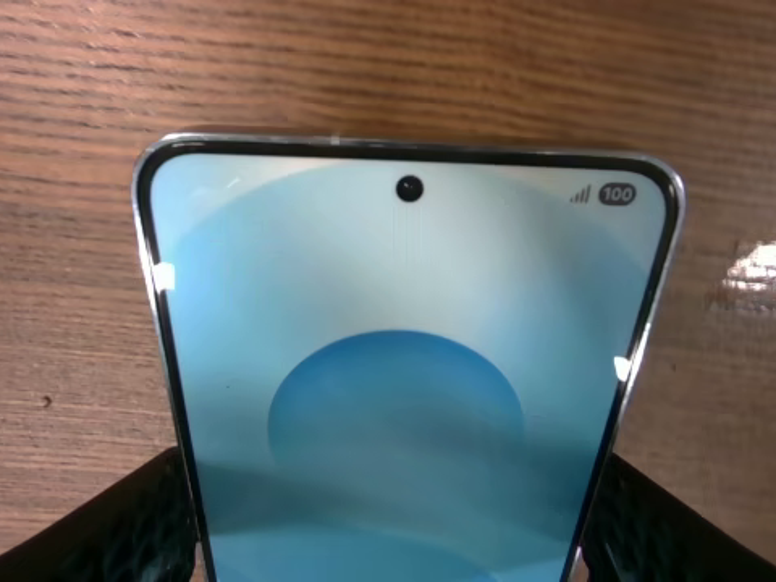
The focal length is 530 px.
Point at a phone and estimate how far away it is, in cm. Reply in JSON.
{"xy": [403, 288], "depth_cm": 7.3}
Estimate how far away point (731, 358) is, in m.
0.12
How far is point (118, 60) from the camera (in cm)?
10.1
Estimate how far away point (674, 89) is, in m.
0.10
